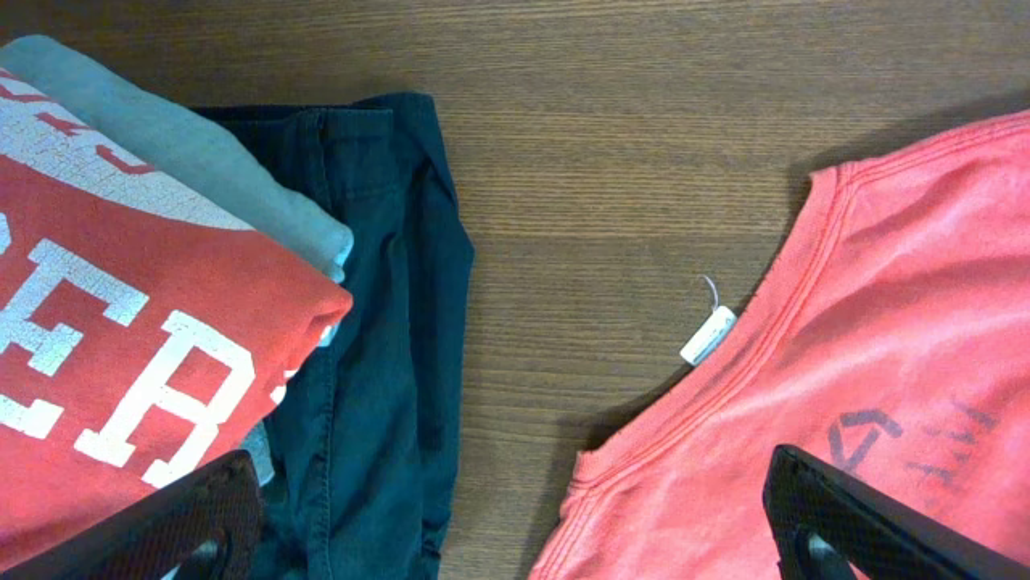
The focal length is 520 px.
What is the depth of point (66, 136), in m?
0.170
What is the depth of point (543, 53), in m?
0.282
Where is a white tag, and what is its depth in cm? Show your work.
Pixel: (713, 331)
Endpoints: (687, 362), (731, 311)
Apparent span = √((731 − 687)² + (362 − 311)²) = 67 px
Actual span ≈ 3.4 cm
Depth = focal length × actual span / apparent span = 520 × 3.4 / 67 = 26.4 cm
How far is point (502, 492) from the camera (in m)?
0.263
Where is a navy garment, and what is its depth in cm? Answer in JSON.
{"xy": [362, 424], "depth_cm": 23.2}
